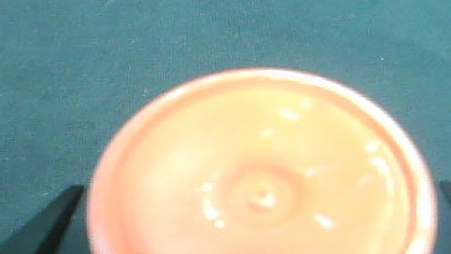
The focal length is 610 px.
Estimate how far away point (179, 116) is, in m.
0.10
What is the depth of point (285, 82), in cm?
10.4
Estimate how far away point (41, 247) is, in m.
0.09
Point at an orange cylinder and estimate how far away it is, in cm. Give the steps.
Position in the image: (264, 207)
Endpoints: (88, 221), (435, 221)
Span in the image = 435 - 88 = 347 px
True span: about 4.8 cm
Depth = focal length * true span / span in the image = 610 * 4.8 / 347 = 8.4 cm
